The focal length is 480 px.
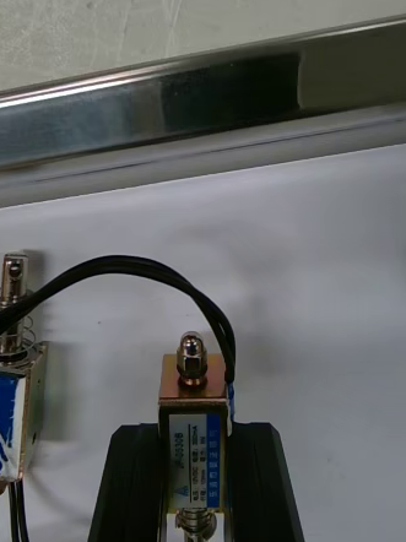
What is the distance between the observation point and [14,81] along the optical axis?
0.100 metres

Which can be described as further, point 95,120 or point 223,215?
point 223,215

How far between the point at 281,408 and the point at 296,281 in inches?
1.34

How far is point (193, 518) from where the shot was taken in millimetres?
108

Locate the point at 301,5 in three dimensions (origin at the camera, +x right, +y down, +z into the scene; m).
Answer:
(0.020, -0.054, 0.092)

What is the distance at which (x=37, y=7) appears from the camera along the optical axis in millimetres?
94

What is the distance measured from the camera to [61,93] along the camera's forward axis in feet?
0.233

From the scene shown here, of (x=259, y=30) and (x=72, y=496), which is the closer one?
(x=259, y=30)

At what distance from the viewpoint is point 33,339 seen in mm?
119

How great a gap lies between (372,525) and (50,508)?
3.43 inches

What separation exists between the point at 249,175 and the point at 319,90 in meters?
0.035

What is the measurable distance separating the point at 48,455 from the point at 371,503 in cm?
8.6

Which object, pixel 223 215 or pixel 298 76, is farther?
pixel 223 215

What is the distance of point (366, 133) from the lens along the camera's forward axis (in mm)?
98

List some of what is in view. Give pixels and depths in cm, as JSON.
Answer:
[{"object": "black lead", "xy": [124, 266], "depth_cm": 11.2}]

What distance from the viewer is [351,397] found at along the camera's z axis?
123 millimetres

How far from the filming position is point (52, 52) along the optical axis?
0.097m

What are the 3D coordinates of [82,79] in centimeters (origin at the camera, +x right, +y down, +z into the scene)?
(-1.8, -2.9, 7.0)
